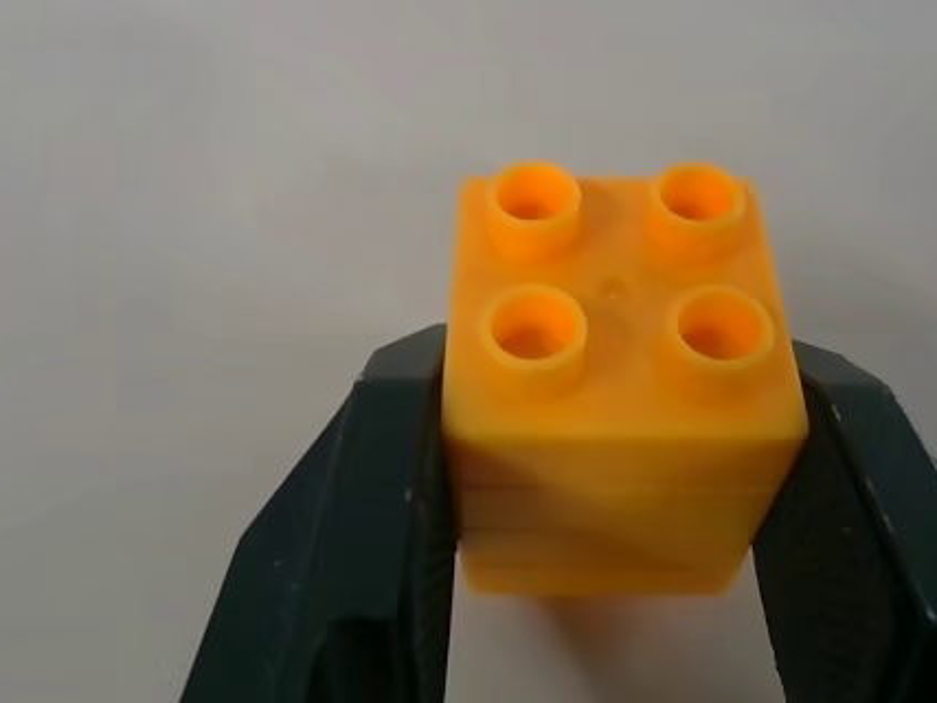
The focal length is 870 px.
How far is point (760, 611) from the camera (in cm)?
9.0
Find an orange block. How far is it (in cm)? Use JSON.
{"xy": [624, 376], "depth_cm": 7.6}
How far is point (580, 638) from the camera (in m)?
0.090
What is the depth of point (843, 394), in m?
0.074
